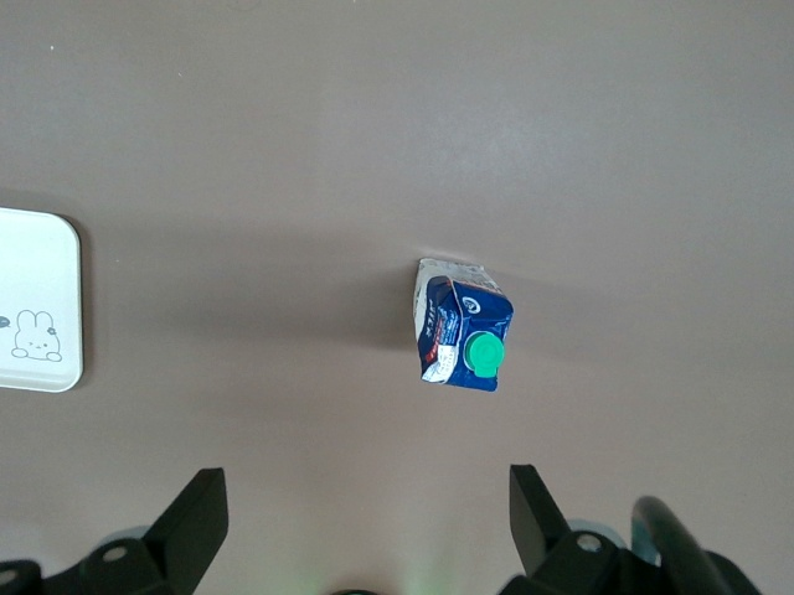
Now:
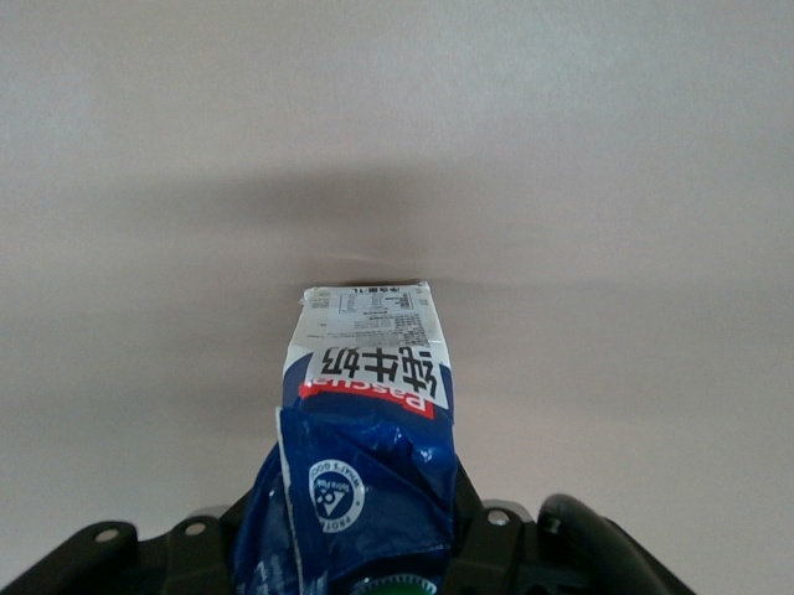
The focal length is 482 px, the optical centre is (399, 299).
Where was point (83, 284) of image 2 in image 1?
[277, 254]
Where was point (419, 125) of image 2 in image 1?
[480, 197]
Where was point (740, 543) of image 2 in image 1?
[626, 462]
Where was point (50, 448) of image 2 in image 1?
[222, 353]
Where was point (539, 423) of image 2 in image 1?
[519, 370]
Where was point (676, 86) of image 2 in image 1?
[606, 198]
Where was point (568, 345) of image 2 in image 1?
[541, 325]
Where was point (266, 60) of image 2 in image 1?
[410, 154]
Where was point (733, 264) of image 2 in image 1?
[629, 291]
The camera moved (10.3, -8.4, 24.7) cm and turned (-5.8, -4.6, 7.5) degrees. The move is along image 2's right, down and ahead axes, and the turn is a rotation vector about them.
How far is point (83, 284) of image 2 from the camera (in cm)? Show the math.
In image 1: (277, 254)
Lens distortion: small
Without the rotation = (277, 254) rotated by (5.8, 4.6, -7.5) degrees = (308, 219)
Disparity in x = 308 - 83 = 225 px
Pixels from centre = 308 - 399 = -91 px
Depth = (focal length * move right - pixels from centre * move ahead) / disparity = (482 * 10.3 - (-91) * 24.7) / 225 = (4964.6 - (-2247.7)) / 225 = 7212.3 / 225 = 32.1 cm
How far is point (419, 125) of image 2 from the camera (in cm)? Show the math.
In image 1: (480, 197)
Lens distortion: small
Without the rotation = (480, 197) rotated by (5.8, 4.6, -7.5) degrees = (505, 130)
Disparity in x = 505 - 419 = 86 px
Pixels from centre = 505 - 399 = 106 px
Depth = (focal length * move right - pixels from centre * move ahead) / disparity = (482 * 10.3 - 106 * 24.7) / 86 = (4964.6 - 2618.2) / 86 = 2346.4 / 86 = 27.3 cm
